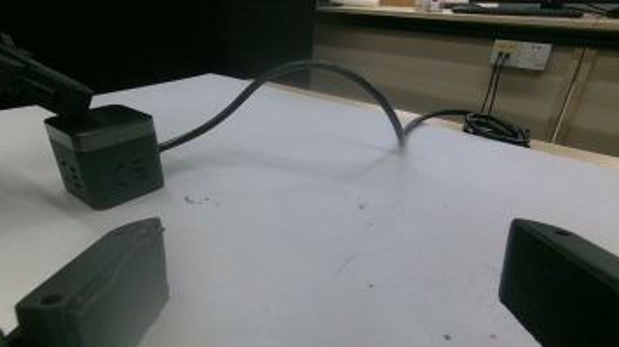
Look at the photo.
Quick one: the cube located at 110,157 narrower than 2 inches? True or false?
false
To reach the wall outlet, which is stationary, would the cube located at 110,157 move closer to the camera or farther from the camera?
farther
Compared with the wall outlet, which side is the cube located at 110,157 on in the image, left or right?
left
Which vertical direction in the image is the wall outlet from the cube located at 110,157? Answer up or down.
up
